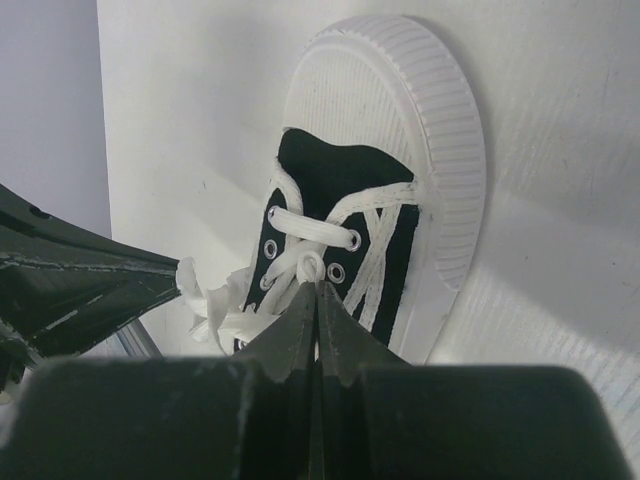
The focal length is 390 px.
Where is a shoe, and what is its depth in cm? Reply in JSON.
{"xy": [374, 205], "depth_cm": 14.2}
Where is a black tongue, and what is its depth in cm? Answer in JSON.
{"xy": [327, 172], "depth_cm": 16.0}
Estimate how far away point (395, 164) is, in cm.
13.8
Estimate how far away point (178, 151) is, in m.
0.360
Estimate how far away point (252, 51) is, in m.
0.249
